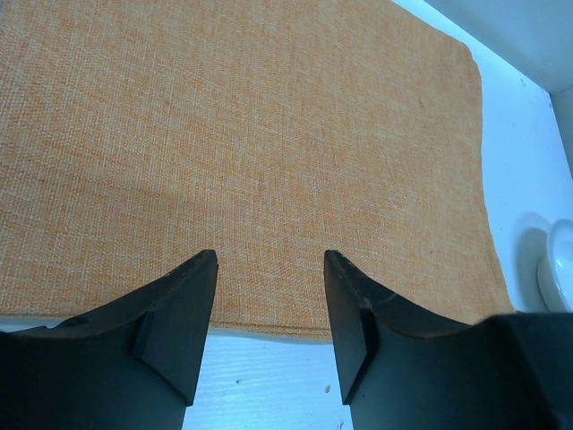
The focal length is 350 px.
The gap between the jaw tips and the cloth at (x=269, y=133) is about 0.15 meters.
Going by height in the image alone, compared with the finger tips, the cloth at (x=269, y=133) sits higher.
